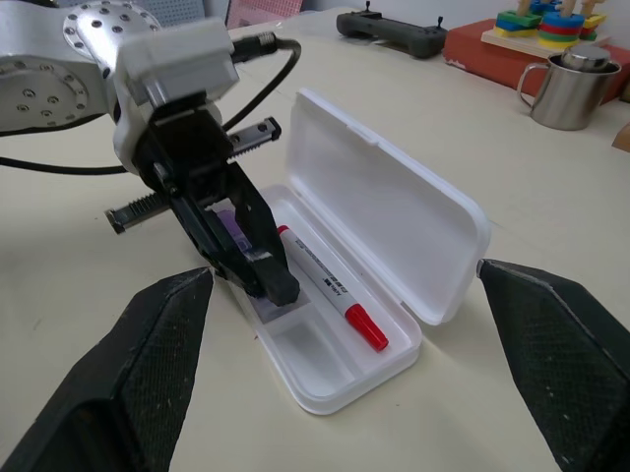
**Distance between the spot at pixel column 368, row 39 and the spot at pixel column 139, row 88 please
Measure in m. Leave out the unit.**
0.677

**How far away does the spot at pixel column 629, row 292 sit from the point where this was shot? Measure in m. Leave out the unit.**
0.285

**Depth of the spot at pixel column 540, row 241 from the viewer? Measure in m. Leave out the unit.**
0.326

